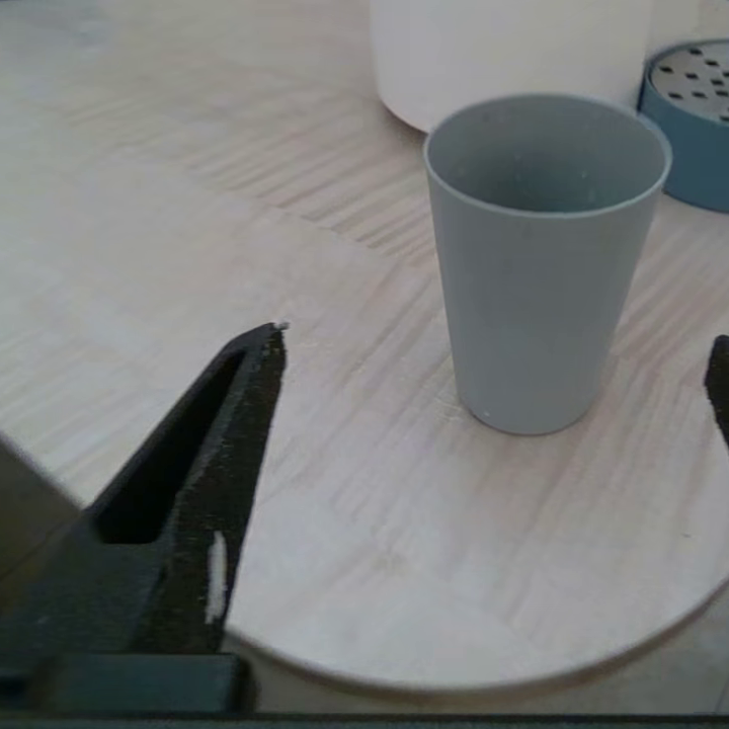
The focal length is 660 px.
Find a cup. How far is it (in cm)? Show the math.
Position in the image: (549, 165)
Opposite edges: (466, 407), (567, 95)
Size in the image = sqrt((567 - 466)^2 + (407 - 95)^2) = 328 px
Real size: about 12.7 cm
Depth = focal length * real size / size in the image = 660 * 12.7 / 328 = 25.6 cm
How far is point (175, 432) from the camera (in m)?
0.092
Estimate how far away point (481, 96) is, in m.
0.390
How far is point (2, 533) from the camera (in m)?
1.079
